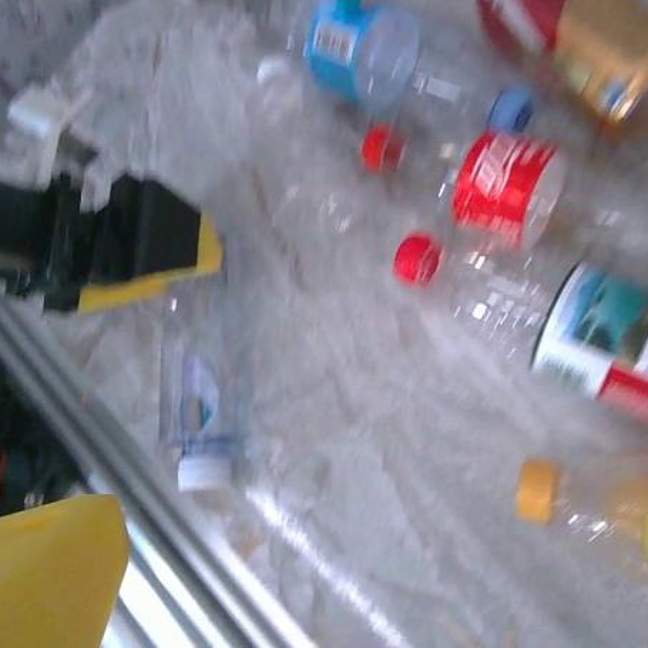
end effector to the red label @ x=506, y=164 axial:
247 millimetres
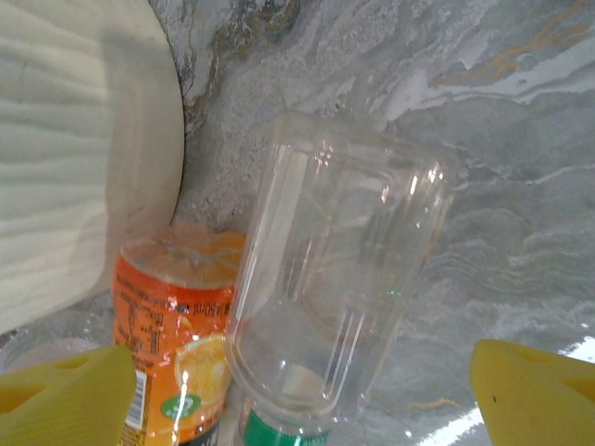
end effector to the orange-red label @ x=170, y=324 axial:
40 millimetres
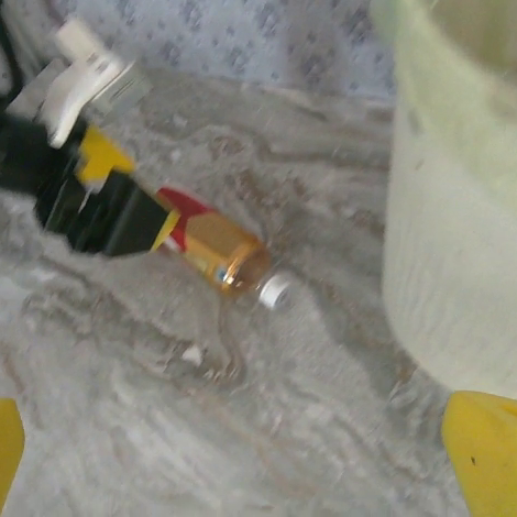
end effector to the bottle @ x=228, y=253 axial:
304 millimetres
